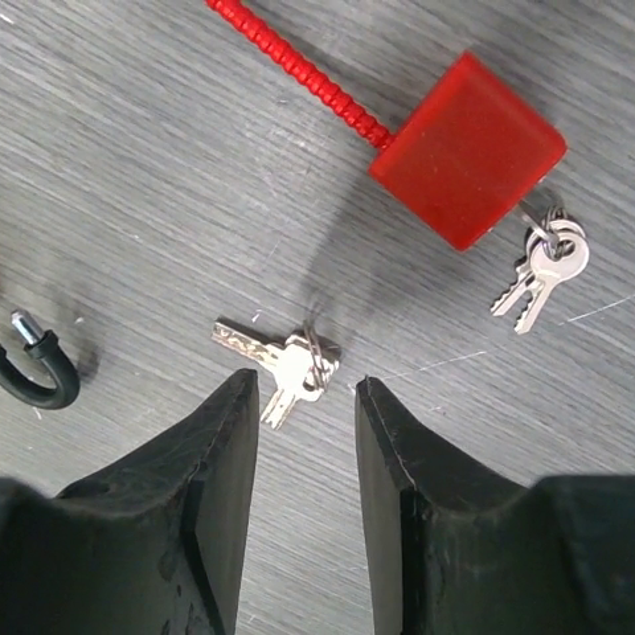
**Question:** Which vertical edge of the frame is not the closest one to the key at (553,271), right or left?
[A] right [B] left
**Answer:** B

**Question:** With x growing to the right, is centre_x minus the key at (553,271)'s x less than zero?
[A] no [B] yes
**Answer:** B

